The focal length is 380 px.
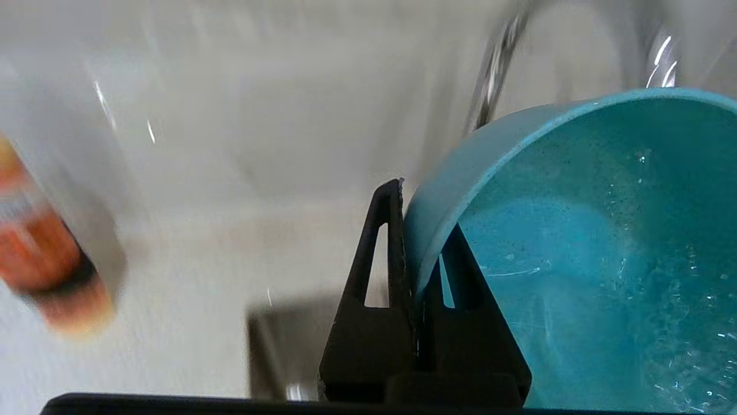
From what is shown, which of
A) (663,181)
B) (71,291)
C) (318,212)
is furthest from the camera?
(318,212)

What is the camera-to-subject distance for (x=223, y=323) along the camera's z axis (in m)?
0.374

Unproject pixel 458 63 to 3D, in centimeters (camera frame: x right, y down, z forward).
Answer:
(9.8, -16.4, 41.3)

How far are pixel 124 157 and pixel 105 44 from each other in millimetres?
116

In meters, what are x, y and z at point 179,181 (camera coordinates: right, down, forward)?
(-0.216, -0.035, 0.425)

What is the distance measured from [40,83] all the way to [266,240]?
258 mm

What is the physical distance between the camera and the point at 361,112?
42.2 centimetres

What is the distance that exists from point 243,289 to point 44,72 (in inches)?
10.51

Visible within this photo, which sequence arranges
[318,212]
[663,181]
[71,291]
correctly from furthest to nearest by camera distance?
[318,212] → [71,291] → [663,181]

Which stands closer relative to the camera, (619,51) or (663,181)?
(663,181)

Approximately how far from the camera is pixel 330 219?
487mm

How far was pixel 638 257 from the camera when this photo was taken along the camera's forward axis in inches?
5.98

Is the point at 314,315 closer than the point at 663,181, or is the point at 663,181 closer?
the point at 663,181

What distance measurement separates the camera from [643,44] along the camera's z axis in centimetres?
45.7

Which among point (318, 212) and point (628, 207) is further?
point (318, 212)

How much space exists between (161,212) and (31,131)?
13.9 cm

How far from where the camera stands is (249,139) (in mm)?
413

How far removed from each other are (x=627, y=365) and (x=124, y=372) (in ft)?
1.251

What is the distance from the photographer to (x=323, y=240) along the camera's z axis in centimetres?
46.6

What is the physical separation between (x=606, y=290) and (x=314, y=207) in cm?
37.1

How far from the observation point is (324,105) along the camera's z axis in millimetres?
407

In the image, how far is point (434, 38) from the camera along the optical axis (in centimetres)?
39.0

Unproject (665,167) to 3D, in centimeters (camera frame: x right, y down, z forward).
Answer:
(10.5, -1.6, 13.1)
